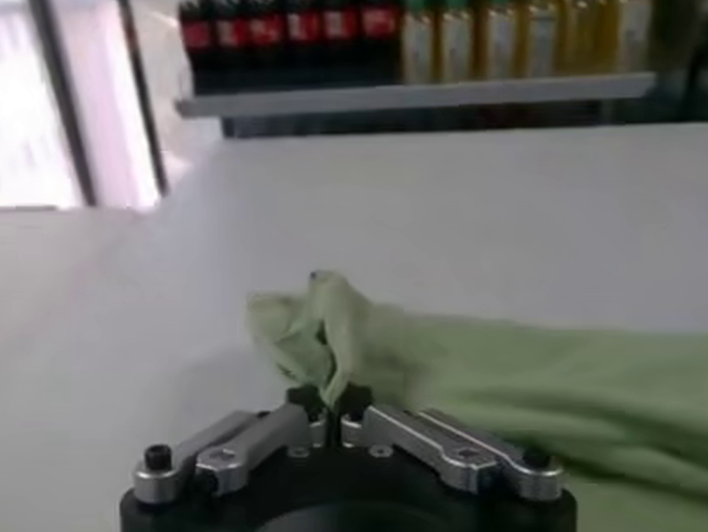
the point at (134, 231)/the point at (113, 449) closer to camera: The point at (113, 449).
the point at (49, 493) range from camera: 228 mm.
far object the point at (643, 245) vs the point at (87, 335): The point at (643, 245).
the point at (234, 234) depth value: 426 mm.
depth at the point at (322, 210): 454 mm.
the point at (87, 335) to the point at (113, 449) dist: 98 mm.
